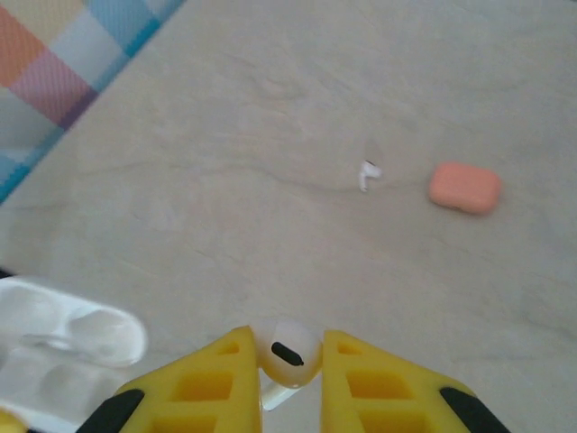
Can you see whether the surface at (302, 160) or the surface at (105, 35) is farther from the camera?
The surface at (105, 35)
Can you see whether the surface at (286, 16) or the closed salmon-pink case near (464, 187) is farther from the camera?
The surface at (286, 16)
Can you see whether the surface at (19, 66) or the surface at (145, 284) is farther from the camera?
The surface at (19, 66)
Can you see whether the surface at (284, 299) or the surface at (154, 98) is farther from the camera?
The surface at (154, 98)
